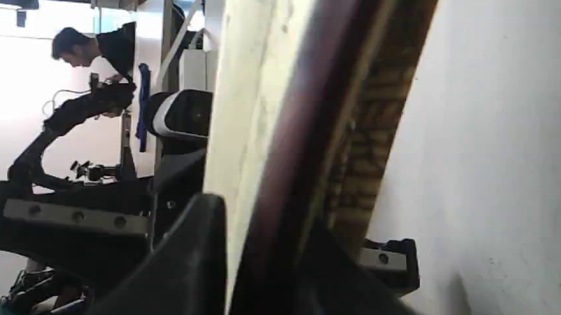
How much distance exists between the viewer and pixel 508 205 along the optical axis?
0.760ft

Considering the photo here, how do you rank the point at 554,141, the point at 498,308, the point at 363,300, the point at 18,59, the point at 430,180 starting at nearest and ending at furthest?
1. the point at 363,300
2. the point at 554,141
3. the point at 498,308
4. the point at 430,180
5. the point at 18,59

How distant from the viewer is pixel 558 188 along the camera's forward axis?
0.207 m

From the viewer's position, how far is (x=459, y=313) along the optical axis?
263 mm

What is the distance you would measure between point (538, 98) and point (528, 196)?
0.035 meters

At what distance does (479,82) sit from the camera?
24.6 cm

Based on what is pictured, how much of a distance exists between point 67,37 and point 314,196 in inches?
137.33

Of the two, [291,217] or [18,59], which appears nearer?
[291,217]

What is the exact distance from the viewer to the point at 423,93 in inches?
11.28

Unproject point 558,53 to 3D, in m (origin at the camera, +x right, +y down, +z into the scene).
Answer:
(0.094, -0.036, 0.205)

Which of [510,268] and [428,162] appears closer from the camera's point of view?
[510,268]

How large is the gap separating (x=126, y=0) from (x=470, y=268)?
10.020 ft

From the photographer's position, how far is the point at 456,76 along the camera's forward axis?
0.858ft

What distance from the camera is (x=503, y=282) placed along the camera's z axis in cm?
23.6

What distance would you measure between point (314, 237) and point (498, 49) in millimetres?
168

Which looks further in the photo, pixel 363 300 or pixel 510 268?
pixel 510 268

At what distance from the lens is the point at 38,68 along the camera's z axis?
3.777 m

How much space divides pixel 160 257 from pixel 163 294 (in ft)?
0.037

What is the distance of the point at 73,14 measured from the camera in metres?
3.804

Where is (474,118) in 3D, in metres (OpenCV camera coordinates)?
(0.080, -0.016, 0.250)

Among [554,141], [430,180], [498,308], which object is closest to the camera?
[554,141]

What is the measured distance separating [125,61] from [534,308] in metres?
3.273

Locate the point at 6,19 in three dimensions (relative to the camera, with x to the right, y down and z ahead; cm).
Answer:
(-183.4, -91.9, 383.7)
